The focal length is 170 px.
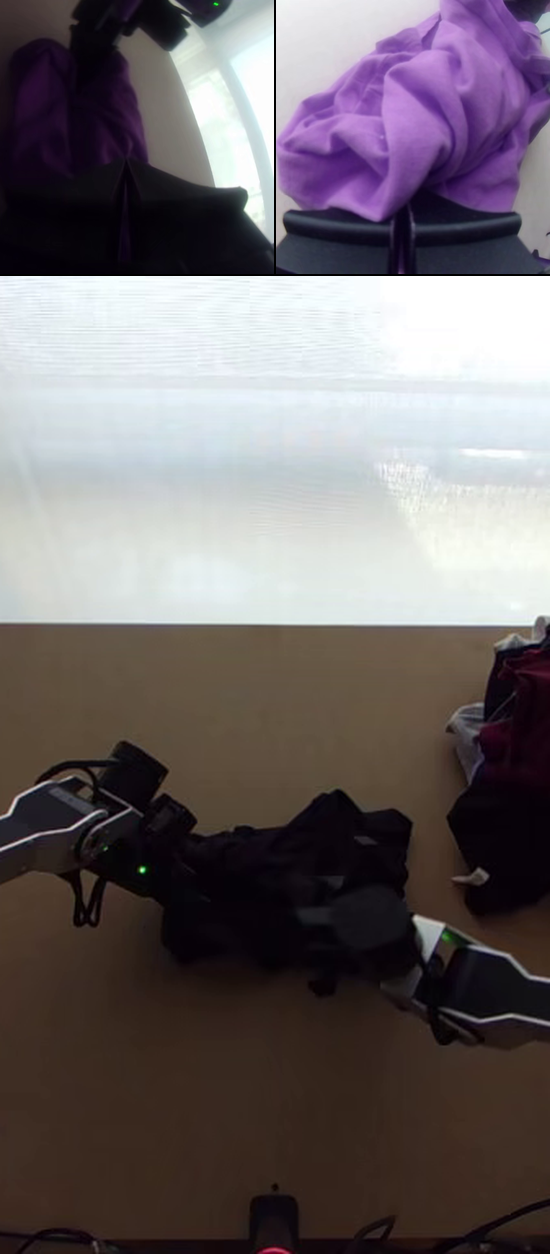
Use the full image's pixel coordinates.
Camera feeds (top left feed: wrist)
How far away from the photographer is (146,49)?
1.413 ft

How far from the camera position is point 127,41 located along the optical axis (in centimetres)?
36.6

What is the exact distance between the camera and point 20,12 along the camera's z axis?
162mm

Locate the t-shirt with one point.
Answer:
(71,117)

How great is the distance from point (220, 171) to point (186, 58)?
0.498 m

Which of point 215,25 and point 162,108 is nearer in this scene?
point 162,108

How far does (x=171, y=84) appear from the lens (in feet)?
1.521

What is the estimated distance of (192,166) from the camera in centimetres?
38.8

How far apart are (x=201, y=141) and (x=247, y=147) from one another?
21.5 cm

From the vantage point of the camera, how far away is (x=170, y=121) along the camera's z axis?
1.244 ft

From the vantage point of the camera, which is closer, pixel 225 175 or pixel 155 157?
pixel 155 157

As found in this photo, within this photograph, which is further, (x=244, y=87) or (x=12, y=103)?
(x=244, y=87)

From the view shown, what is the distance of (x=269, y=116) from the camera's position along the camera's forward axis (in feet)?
1.592

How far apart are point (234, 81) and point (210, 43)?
208mm

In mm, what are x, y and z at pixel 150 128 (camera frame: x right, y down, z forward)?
(25, -16, 309)

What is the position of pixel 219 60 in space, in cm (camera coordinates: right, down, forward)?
(34.6, -30.1, 60.7)

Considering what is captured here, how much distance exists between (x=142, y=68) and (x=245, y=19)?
23.35 inches

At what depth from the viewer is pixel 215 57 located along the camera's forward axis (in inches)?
24.35
